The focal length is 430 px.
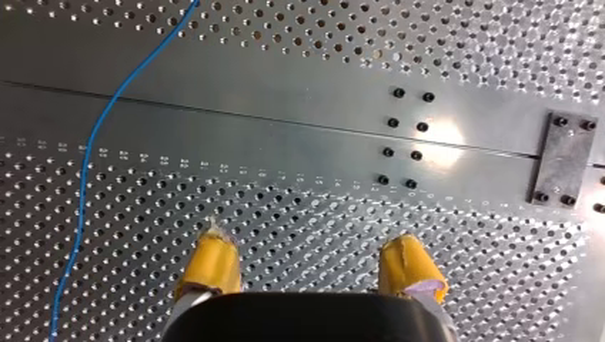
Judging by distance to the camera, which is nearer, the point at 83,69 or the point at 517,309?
the point at 83,69

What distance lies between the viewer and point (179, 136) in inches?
17.03

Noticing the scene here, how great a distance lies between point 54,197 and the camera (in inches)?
17.29

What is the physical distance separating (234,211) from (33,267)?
0.219 meters

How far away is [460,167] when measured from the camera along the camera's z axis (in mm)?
452

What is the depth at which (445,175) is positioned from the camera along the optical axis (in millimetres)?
453

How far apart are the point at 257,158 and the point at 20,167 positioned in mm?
238

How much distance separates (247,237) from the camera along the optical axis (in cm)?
45.7

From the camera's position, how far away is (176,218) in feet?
1.474

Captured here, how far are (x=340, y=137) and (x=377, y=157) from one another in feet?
0.146

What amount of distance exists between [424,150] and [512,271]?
0.173 meters

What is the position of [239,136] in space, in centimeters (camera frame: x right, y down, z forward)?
(-6.6, -4.8, 43.5)

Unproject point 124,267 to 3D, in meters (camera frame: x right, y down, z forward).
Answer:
(-0.190, 0.089, 0.457)

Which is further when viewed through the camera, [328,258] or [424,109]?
[328,258]

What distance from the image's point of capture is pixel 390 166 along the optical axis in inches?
17.65

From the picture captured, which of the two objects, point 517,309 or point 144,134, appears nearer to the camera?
point 144,134

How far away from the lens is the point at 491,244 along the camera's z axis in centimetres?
47.5
